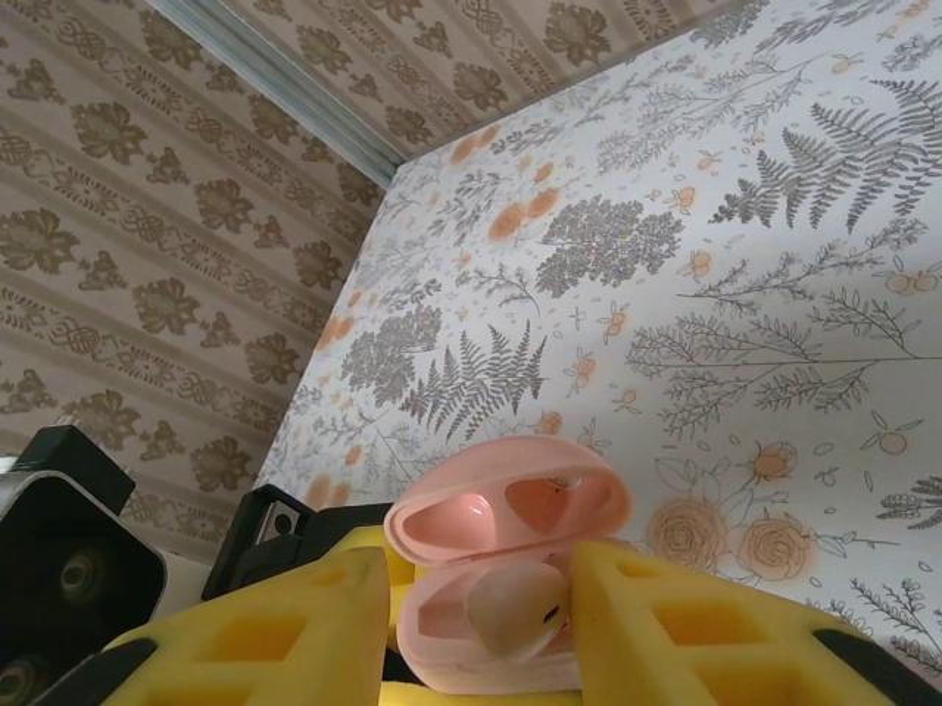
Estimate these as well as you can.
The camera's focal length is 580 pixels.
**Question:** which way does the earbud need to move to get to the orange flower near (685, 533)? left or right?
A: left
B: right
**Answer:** B

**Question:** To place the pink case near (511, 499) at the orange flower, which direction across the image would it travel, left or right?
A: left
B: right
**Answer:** B

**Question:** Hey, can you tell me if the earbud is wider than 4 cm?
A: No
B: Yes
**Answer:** A

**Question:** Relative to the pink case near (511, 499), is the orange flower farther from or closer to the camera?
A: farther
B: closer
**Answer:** A

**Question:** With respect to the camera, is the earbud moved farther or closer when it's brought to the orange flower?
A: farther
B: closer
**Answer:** A

